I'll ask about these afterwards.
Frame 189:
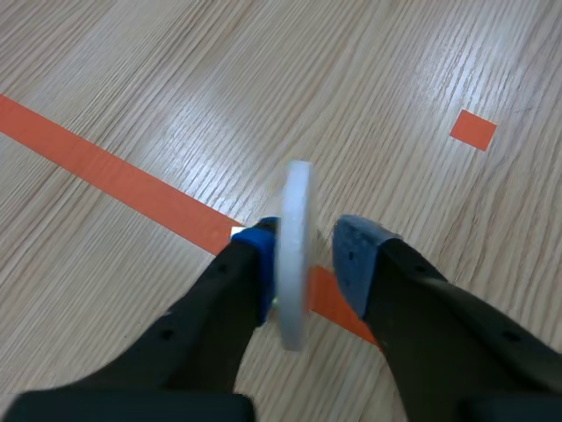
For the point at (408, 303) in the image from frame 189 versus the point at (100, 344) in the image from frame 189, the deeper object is the point at (100, 344) in the image from frame 189.
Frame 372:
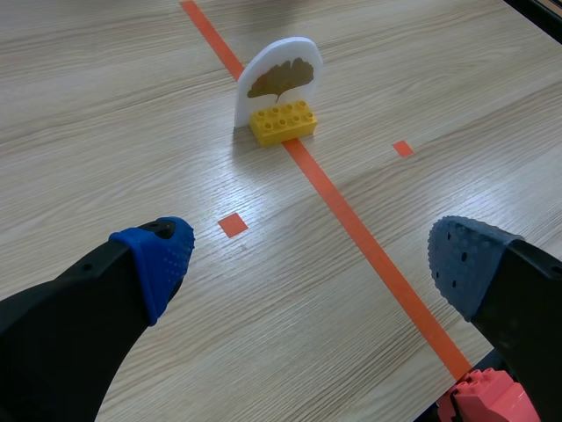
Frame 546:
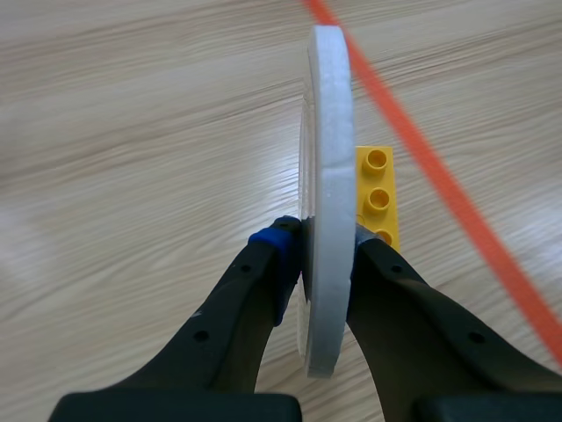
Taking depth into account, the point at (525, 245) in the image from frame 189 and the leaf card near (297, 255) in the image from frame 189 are 13 cm apart.
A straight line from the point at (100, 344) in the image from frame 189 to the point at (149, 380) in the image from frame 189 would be 12 cm long.
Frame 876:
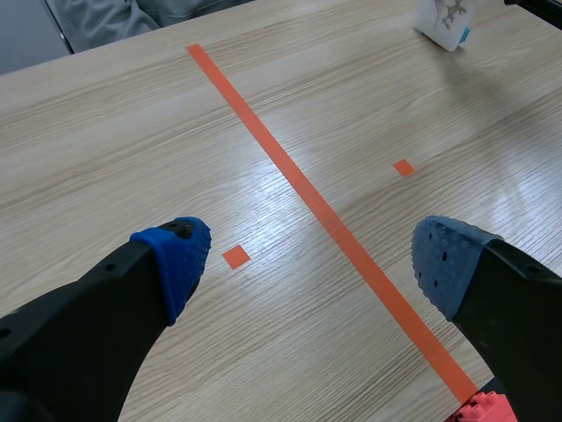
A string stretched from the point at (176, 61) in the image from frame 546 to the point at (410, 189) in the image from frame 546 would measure 23 cm.
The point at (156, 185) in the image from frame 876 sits 37 cm from the camera.
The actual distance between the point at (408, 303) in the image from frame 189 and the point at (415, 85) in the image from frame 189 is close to 15 cm.
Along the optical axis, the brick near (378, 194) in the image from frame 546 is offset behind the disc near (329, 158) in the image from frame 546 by 7 cm.
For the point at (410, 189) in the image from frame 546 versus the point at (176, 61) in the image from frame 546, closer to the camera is the point at (410, 189) in the image from frame 546.
